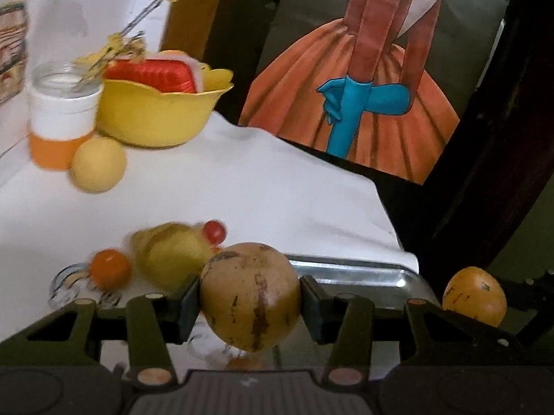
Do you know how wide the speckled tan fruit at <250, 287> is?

I'd estimate 4.1 centimetres.

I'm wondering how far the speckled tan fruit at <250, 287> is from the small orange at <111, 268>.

14.3 centimetres or so.

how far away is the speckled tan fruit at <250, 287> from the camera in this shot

Its depth is about 12.4 centimetres.

